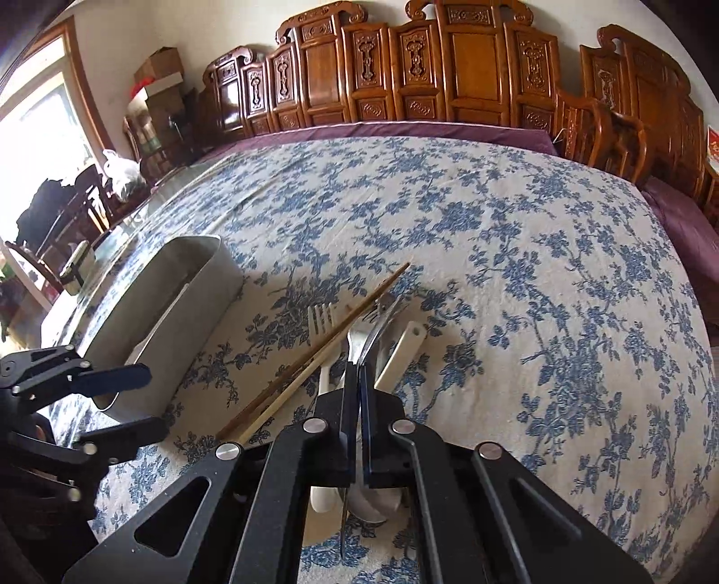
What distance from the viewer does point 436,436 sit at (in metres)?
0.074

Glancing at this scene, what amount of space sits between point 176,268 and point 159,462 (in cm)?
23.6

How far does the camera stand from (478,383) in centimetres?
16.8

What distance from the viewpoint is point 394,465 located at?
6.8cm

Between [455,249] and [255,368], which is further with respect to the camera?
[455,249]

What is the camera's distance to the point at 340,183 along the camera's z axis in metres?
0.387

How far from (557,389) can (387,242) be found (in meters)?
0.207

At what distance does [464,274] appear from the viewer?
0.231 m

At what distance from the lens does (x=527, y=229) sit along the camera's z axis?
0.837ft

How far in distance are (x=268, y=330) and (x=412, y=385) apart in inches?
5.14

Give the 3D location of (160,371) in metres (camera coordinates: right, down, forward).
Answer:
(-0.168, 0.058, 0.187)

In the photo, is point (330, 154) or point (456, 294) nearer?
point (456, 294)

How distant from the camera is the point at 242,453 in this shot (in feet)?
0.217

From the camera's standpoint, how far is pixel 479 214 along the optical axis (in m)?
0.283

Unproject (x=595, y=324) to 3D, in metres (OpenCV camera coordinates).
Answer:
(0.201, 0.018, 0.169)

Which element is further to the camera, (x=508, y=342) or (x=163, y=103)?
(x=163, y=103)

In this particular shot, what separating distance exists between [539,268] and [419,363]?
5.93 inches
